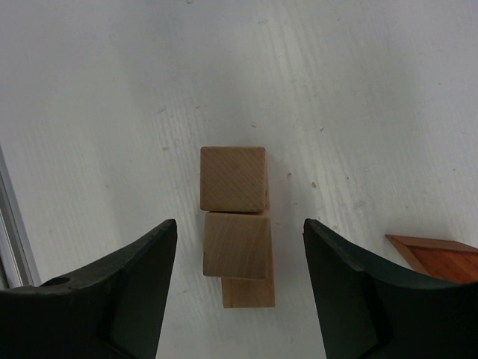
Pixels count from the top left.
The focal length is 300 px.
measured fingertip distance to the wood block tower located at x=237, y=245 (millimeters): 15
